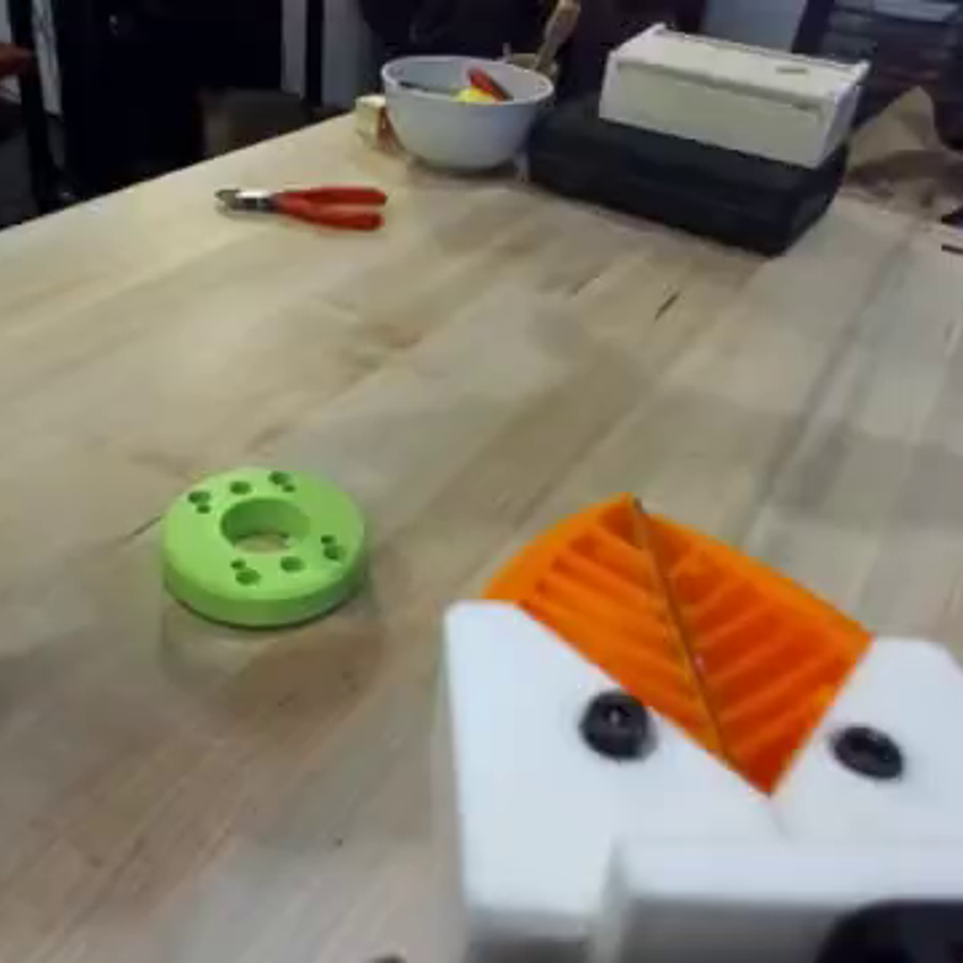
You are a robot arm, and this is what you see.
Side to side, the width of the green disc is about 8.2 cm.
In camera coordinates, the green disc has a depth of 43.3 cm.
